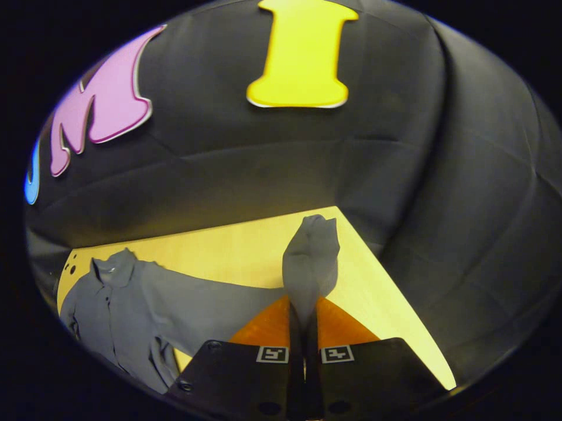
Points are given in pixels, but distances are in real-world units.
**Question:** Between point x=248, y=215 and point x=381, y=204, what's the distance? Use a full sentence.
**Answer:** The Euclidean distance from point x=248, y=215 to point x=381, y=204 measures 39.2 centimetres.

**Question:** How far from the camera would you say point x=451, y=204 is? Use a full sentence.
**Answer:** From where the picture was taken, point x=451, y=204 is about 32.8 centimetres away.

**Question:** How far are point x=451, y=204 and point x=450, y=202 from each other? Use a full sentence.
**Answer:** The Euclidean distance from point x=451, y=204 to point x=450, y=202 measures 0.7 centimetres.

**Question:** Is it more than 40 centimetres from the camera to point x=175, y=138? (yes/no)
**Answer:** no

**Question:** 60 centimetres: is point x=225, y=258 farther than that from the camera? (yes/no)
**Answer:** no

